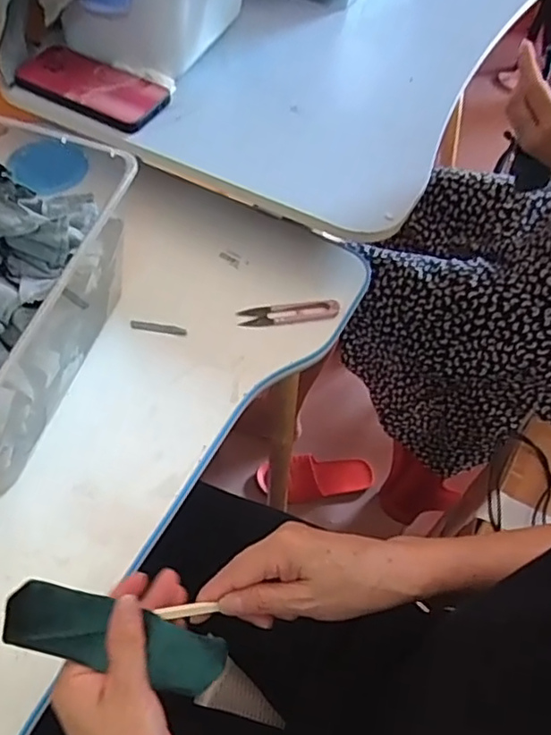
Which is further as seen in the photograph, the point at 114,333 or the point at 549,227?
the point at 549,227

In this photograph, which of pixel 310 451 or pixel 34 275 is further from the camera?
pixel 310 451

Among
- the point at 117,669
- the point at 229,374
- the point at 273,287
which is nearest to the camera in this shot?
the point at 117,669

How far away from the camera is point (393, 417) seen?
42.27 inches

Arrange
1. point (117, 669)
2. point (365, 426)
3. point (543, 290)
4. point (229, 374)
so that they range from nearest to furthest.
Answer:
point (117, 669) → point (229, 374) → point (543, 290) → point (365, 426)

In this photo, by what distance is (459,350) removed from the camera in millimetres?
899

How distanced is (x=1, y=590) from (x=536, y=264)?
2.513 ft

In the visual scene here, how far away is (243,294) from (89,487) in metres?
0.262

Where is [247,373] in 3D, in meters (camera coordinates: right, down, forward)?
(-0.029, 0.008, 0.604)

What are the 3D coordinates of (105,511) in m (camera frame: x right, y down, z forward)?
(-0.143, 0.121, 0.494)

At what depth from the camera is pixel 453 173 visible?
108.6 centimetres

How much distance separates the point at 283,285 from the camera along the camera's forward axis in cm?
67.7

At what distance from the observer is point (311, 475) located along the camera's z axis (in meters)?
1.231

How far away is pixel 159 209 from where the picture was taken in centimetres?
69.2

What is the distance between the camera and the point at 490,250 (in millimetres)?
960

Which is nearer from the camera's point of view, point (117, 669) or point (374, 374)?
point (117, 669)

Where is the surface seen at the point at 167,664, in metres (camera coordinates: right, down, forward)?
(-0.068, 0.189, 0.363)

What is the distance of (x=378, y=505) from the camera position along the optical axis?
48.77 inches

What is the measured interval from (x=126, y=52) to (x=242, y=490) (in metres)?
0.771

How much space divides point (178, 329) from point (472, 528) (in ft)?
1.421

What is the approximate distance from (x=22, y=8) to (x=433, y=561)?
0.729m

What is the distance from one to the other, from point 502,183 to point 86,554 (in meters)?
0.896

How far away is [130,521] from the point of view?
19.16 inches
